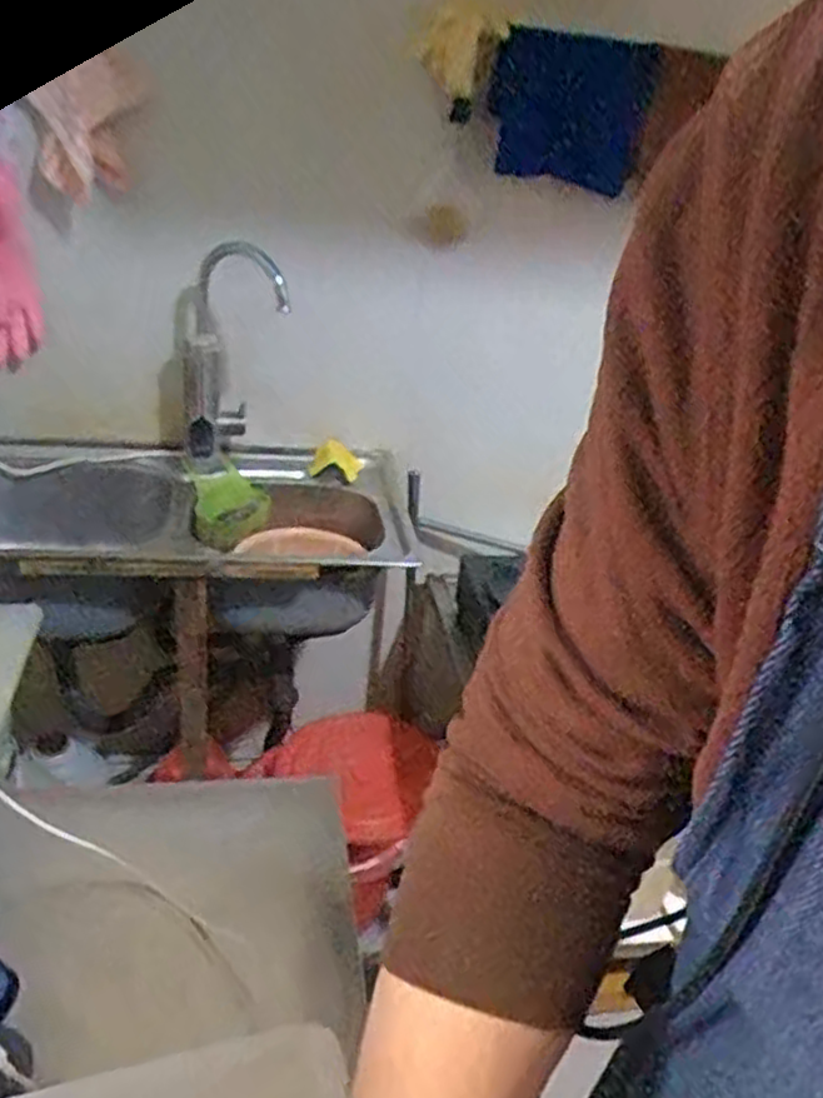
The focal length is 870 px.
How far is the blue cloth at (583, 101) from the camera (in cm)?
134.7
